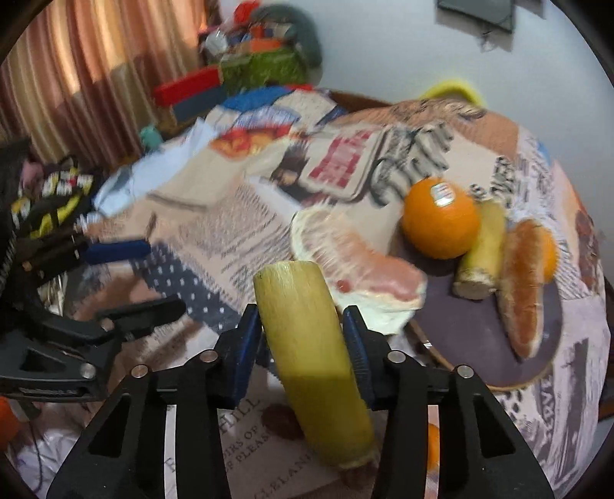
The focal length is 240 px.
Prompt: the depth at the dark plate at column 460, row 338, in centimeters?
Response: The depth is 13 cm.

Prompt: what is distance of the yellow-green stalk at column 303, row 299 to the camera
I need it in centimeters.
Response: Roughly 10 cm from the viewpoint.

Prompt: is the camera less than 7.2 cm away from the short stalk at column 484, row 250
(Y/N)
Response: N

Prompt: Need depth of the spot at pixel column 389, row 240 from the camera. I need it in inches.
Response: 7 in, roughly.

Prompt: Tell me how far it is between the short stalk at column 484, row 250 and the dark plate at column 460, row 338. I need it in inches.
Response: About 3 in apart.

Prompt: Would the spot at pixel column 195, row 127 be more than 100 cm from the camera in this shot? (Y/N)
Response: N

